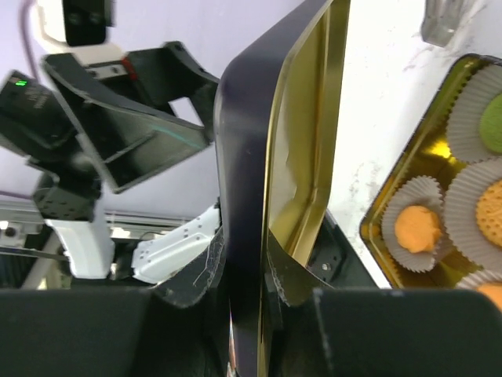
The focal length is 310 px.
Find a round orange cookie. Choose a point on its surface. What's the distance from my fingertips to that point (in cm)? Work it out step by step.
Where the fingertips would meet: pixel (245, 232), depth: about 14.9 cm
Round orange cookie: pixel (489, 210), depth: about 21.2 cm
Ahead = object depth - fingertip depth = 21.2 - 14.9 = 6.3 cm
Right of the fingertips: about 16.9 cm
Down from the fingertips: about -0.6 cm
Straight-line distance = sqrt(ahead^2 + right^2 + down^2) = sqrt(6.3^2 + 16.9^2 + (-0.6)^2) = 18.0 cm
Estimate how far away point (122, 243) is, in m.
0.544
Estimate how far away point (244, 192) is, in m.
0.081
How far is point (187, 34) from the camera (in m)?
0.604
